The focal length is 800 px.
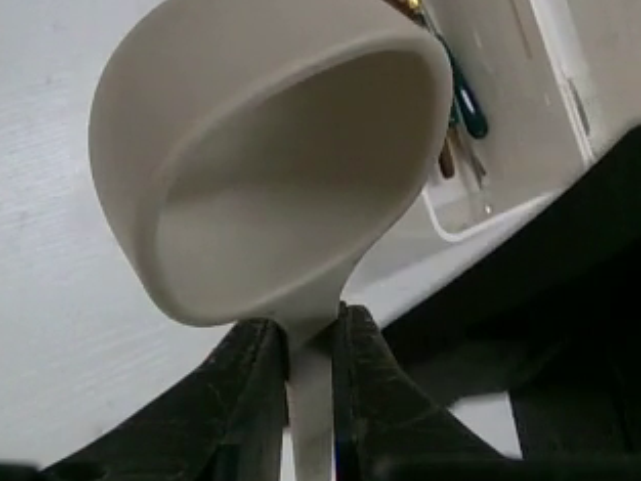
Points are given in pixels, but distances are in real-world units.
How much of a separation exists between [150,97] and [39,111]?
38.6 cm

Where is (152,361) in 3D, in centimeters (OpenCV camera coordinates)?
(-9.9, 7.1, 47.6)

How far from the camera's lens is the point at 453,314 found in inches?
6.45

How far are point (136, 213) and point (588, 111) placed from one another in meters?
0.63

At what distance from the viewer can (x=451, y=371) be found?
16.9cm

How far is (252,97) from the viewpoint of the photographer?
0.322 feet

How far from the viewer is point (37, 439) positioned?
0.44 metres

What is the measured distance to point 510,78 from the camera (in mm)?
564

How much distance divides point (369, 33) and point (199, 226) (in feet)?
0.13

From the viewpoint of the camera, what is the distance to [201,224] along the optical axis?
0.401 feet

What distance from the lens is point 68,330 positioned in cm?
45.5

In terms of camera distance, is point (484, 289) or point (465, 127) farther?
point (465, 127)

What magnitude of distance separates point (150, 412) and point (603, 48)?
64.8 centimetres

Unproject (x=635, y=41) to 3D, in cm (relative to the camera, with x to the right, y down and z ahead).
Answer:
(25.3, -16.0, 63.5)

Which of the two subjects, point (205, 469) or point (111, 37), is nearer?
point (205, 469)

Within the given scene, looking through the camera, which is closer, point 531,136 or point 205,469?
point 205,469

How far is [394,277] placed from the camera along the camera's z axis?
56.4 centimetres

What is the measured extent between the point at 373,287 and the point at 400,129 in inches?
17.13

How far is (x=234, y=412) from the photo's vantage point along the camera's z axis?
9.1 centimetres

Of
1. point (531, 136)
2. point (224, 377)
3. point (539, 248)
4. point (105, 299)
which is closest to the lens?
point (224, 377)

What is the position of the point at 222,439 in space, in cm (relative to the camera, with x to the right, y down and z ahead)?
(-1.0, 2.1, 8.4)

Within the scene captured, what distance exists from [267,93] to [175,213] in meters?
0.03

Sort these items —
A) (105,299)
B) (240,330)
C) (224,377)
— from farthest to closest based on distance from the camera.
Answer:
(105,299), (240,330), (224,377)
